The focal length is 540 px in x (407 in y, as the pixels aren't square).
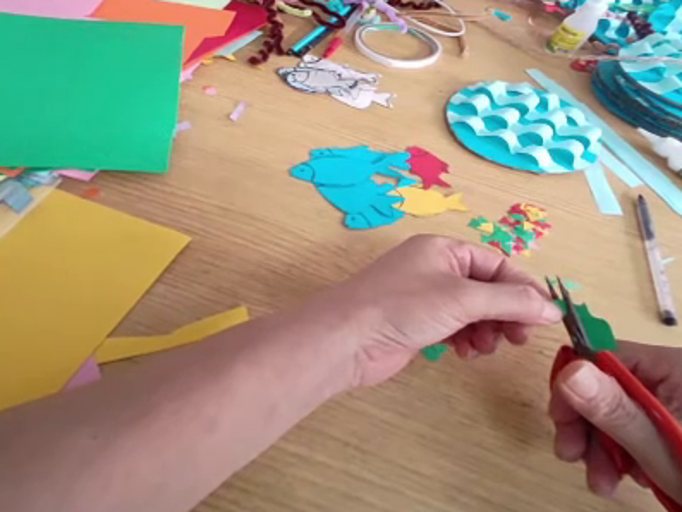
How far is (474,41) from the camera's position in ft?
1.691

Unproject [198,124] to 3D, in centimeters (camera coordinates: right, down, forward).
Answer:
(-10.9, -12.8, 39.0)

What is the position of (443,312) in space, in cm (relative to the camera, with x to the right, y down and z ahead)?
(4.2, 2.8, 24.2)

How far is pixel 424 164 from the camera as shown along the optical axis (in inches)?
16.19

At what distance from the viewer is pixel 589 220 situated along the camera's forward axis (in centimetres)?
41.4

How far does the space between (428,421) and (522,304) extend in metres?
0.116

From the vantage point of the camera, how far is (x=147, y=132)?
14.25 inches

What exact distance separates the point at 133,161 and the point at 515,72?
14.98 inches

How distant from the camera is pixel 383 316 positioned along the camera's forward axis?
24.0 cm

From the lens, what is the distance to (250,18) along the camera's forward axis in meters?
0.447

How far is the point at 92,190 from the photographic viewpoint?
13.84 inches

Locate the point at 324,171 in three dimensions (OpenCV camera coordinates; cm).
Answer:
(-1.3, -8.1, 39.1)

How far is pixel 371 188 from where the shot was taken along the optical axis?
0.391 m

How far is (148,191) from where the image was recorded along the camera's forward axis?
358 millimetres
